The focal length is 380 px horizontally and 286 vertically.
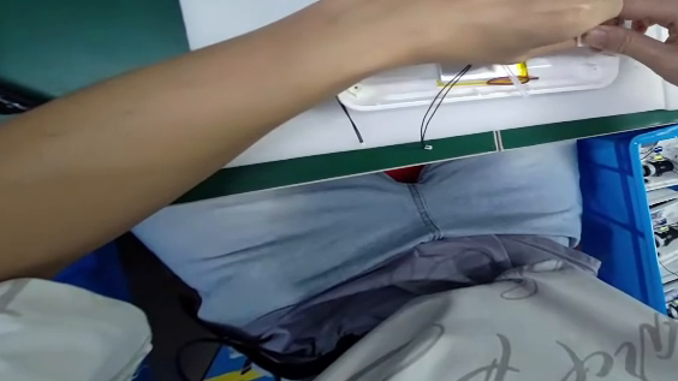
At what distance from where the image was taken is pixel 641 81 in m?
0.211

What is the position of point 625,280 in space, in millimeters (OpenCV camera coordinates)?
(426, 199, 541)

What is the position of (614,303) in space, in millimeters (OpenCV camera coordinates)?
(182, 108, 248)

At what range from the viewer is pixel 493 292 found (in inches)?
12.25

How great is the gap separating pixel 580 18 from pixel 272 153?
0.638ft

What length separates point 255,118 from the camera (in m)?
0.177

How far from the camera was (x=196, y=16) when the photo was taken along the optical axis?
214mm

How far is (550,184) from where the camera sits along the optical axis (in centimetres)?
46.2

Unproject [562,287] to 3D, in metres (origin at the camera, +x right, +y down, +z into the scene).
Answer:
(0.166, 0.103, 0.287)

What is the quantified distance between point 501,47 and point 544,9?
0.030 meters

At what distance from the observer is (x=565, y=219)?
0.461 metres

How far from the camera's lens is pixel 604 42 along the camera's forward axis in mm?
171

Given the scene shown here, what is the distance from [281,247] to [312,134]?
0.821ft

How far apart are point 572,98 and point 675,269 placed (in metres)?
0.649

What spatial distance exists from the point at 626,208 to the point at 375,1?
51.2cm

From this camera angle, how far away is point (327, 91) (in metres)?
0.170

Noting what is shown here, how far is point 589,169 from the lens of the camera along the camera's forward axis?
0.528 m
